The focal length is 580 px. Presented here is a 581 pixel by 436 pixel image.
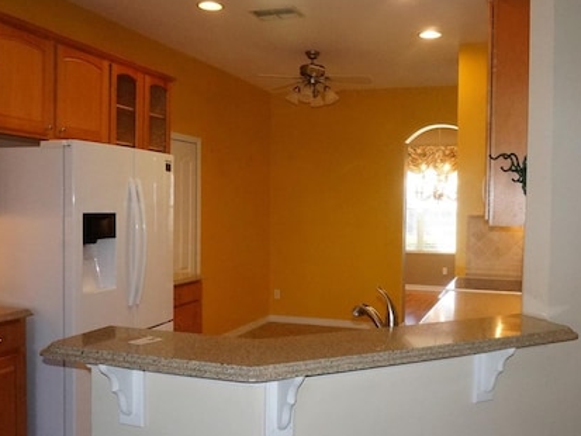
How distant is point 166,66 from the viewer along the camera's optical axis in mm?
4973

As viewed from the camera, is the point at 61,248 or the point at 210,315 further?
the point at 210,315

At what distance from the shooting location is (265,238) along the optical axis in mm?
6752

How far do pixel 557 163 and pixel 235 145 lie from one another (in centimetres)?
449

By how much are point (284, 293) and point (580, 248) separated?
200 inches

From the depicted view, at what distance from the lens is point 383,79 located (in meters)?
5.92

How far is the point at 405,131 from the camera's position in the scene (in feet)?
20.6

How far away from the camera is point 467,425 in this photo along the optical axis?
1827 millimetres

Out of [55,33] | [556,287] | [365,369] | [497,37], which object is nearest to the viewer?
[365,369]

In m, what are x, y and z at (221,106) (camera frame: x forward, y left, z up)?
(5.82, 0.67, 1.10)

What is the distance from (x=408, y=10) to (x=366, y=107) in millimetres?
2619

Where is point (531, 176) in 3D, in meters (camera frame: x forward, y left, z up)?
(1.95, -0.83, 0.14)

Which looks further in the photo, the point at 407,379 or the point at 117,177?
the point at 117,177

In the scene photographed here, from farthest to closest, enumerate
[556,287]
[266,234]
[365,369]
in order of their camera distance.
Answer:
1. [266,234]
2. [556,287]
3. [365,369]

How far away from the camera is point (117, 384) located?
169cm

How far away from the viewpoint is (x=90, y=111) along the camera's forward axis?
12.2ft

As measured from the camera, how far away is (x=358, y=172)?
6482 millimetres

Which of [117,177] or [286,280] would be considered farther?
[286,280]

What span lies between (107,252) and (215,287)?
2445mm

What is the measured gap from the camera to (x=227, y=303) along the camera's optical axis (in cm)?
593

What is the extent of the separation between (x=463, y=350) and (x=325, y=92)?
3465 millimetres

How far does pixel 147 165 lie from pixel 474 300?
6.84 feet

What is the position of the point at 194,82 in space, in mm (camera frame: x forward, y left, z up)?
(5377, 853, 1224)
